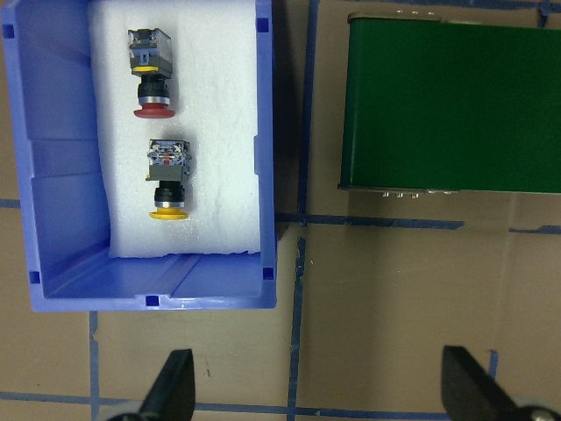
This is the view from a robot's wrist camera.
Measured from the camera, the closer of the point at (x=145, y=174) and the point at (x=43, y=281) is the point at (x=43, y=281).
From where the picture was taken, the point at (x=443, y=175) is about 15.1 inches away.
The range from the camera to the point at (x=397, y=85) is 14.7 inches.
